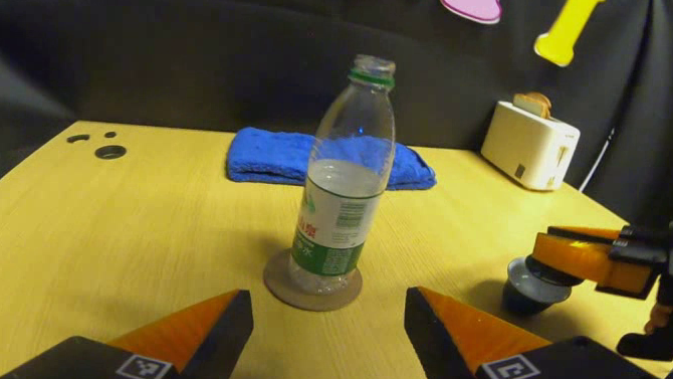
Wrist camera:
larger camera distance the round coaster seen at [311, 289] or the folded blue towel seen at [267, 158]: The folded blue towel
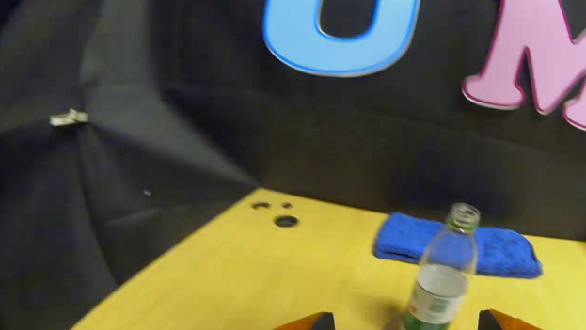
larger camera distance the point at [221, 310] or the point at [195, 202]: The point at [195, 202]
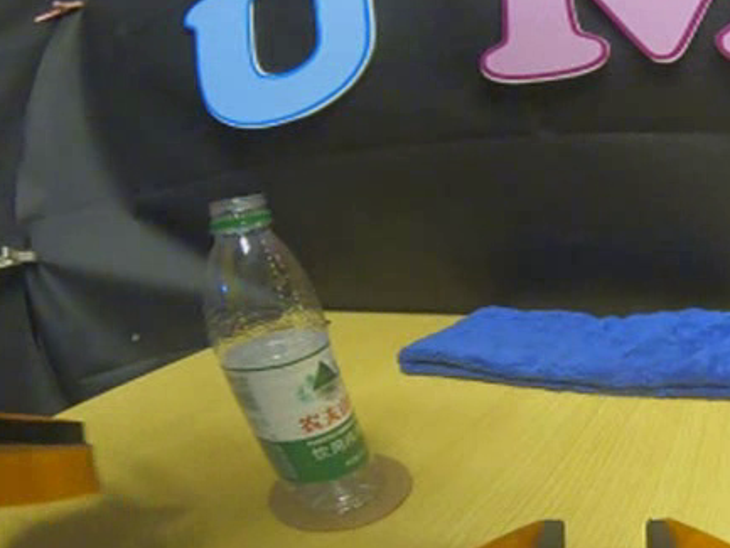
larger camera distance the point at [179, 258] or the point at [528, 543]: The point at [179, 258]
